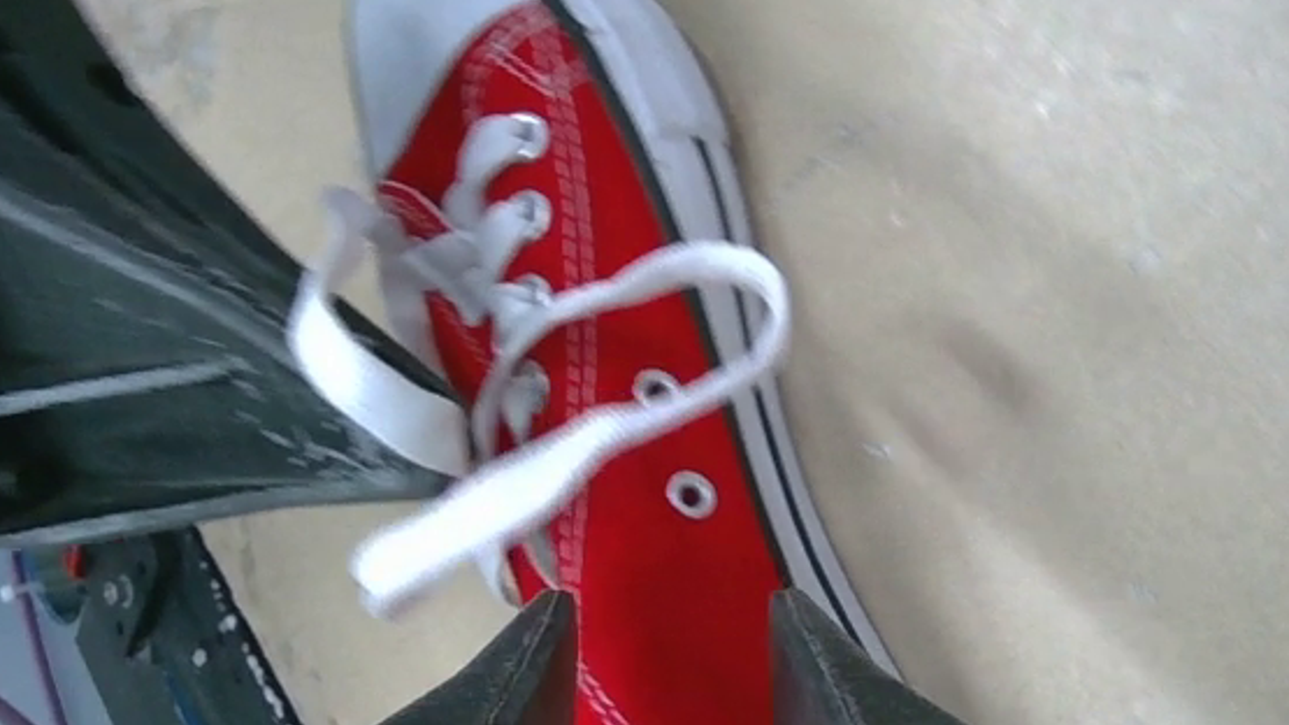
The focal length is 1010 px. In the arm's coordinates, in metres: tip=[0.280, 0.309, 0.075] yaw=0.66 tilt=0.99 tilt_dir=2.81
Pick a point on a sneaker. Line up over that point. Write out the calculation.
Sneaker: pixel (584, 291)
Spot straight below the gripper: (888, 551)
Gap right in the picture ≈ -0.034 m
Gap up in the picture ≈ 0.049 m
Picture right, in the arm's axes = (cos(yaw), sin(yaw)) = (cos(0.66), sin(0.66)) = (0.790, 0.613)
Picture up, in the arm's axes = (-sin(yaw), cos(yaw)) = (-0.613, 0.790)
Move = gap right × picture right + gap up × picture up = -0.034 × (0.790, 0.613) + 0.049 × (-0.613, 0.790) = (-0.057, 0.018) m
Target = tip + move = (0.280, 0.309) + (-0.057, 0.018) = (0.223, 0.327) m
Distance to move = √((-0.057)² + 0.018²) = 0.060 m
Lined up already (within 0.02 m)? 0.060 ≥ 0.02, so no
